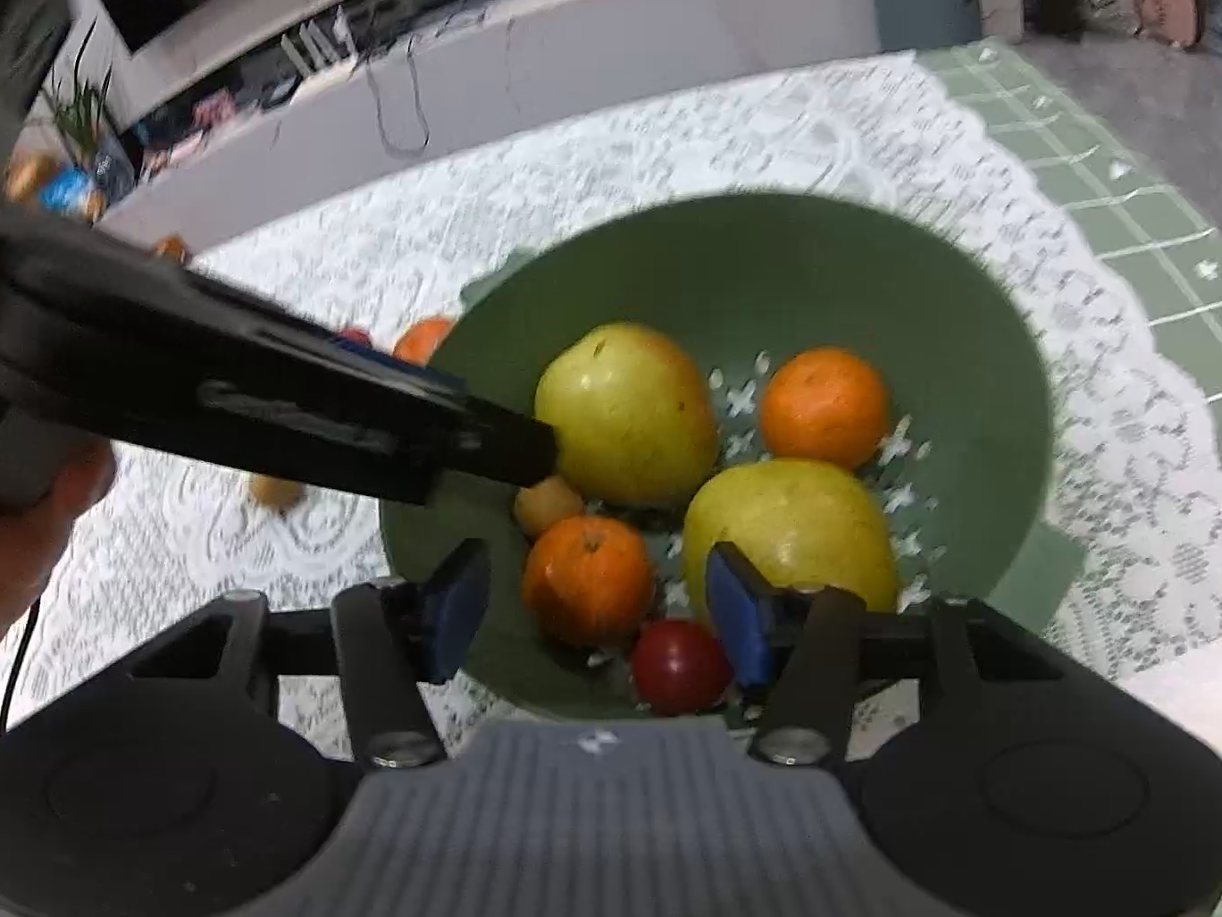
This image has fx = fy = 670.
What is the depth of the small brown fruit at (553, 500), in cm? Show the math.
Physical span ≈ 2.4 cm
Edge pixels: (516, 520), (574, 490)
Span in pixels = √((574 - 516)² + (520 - 490)²) = 65 px
Distance from the camera = focal length · physical span / span in pixels = 670 · 2.4 / 65 = 24.7 cm
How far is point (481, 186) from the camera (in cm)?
50.6
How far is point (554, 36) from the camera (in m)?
1.40
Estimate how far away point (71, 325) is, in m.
0.07
